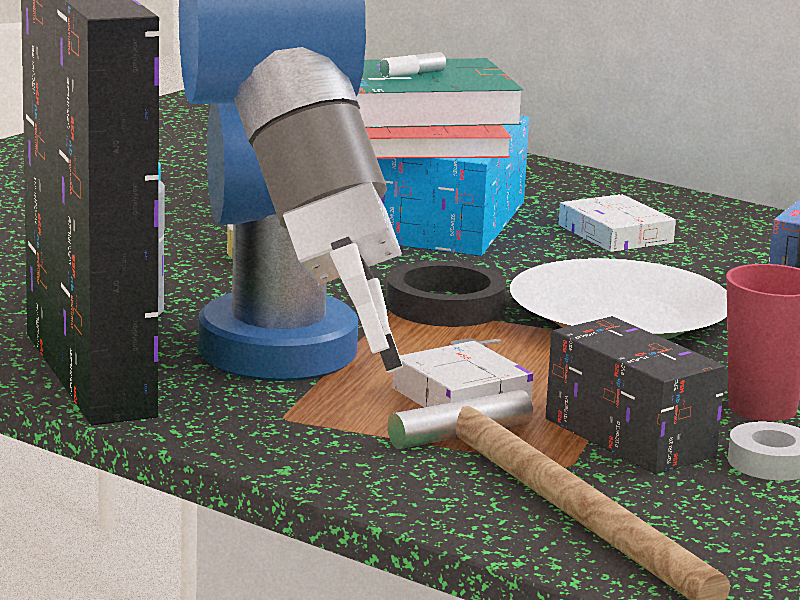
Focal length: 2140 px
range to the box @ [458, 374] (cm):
163
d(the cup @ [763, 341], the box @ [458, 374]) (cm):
23
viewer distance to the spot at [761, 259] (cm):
201
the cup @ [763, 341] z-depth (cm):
161
